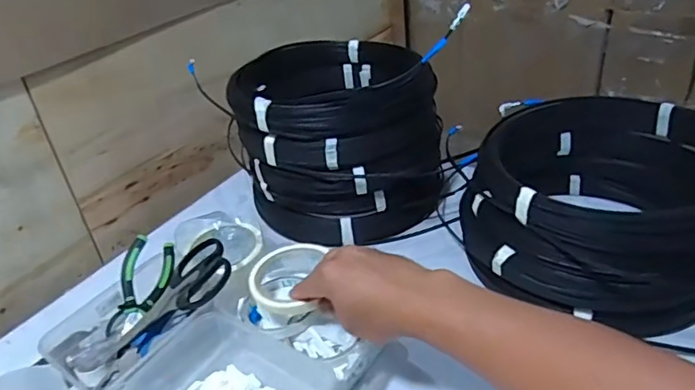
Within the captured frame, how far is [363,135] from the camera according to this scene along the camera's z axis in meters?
0.664

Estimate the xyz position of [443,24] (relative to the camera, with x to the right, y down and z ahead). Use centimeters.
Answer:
(24.3, -43.3, 136.1)

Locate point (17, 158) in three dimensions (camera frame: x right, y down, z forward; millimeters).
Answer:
(-457, -50, 733)

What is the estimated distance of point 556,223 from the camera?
53.0 centimetres

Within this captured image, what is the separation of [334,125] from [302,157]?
57 millimetres

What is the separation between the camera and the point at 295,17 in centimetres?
111.1

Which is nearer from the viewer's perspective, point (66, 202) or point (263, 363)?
point (263, 363)

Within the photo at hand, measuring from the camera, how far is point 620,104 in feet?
2.262

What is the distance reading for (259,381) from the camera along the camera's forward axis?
549 millimetres

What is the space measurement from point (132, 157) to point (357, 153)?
1.385 ft

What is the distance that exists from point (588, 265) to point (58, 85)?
0.717 metres

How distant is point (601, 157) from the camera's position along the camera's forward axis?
727mm

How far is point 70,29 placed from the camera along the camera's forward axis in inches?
29.52

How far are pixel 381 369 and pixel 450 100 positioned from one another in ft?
3.234

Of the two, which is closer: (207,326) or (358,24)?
(207,326)

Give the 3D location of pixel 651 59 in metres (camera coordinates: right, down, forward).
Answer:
(0.633, -0.282, 1.130)

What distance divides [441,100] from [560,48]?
1.048ft

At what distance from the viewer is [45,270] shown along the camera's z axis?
0.812 m

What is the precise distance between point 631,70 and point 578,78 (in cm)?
10.8

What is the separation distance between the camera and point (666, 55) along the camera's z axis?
3.642ft

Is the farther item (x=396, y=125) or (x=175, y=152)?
(x=175, y=152)

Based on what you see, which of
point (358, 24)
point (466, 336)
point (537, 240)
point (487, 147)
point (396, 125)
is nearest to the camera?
point (466, 336)

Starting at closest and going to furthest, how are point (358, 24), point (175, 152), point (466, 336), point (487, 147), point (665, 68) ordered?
point (466, 336)
point (487, 147)
point (175, 152)
point (665, 68)
point (358, 24)
